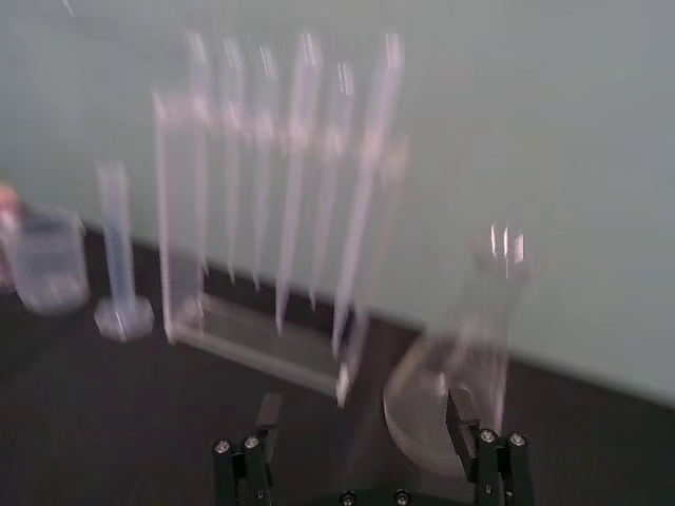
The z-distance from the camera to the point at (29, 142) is 78 cm.
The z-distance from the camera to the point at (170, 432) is 27 cm.
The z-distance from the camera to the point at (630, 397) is 36 cm.
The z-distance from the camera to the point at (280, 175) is 66 cm.
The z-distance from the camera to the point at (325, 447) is 27 cm.
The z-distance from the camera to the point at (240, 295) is 39 cm.
